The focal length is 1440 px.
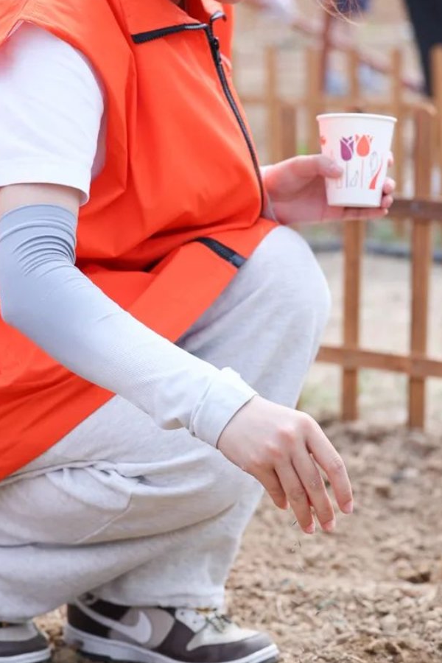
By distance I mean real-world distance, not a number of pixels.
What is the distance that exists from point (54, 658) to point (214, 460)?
1.61ft

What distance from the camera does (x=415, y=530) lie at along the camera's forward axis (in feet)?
9.04

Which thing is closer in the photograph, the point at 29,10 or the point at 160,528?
the point at 29,10

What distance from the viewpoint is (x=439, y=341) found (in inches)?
160

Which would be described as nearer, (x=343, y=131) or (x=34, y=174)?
(x=34, y=174)

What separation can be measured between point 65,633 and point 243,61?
998cm

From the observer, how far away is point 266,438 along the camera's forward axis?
4.74 ft

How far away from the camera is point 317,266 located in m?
2.06

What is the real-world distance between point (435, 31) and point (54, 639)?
300 cm

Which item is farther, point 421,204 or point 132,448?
point 421,204

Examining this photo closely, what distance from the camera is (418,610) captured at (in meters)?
2.24

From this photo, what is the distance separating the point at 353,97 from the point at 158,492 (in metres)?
3.65

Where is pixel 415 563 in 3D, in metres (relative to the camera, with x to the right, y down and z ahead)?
(0.35, 0.41, 2.60)

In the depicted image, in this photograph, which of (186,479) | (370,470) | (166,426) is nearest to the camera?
(166,426)

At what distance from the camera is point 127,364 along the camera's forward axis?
1515mm

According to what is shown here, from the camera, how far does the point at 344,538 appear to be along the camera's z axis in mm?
2720

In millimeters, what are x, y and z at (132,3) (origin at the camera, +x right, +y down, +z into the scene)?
(-112, -414, 1795)

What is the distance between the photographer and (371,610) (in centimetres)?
227

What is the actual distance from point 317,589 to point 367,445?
2.69ft

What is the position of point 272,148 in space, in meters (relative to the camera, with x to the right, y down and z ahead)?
(0.13, -0.48, 3.72)

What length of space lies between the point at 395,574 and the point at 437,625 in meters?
0.36

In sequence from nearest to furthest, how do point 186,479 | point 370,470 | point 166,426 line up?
point 166,426 < point 186,479 < point 370,470

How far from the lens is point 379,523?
2.80 metres
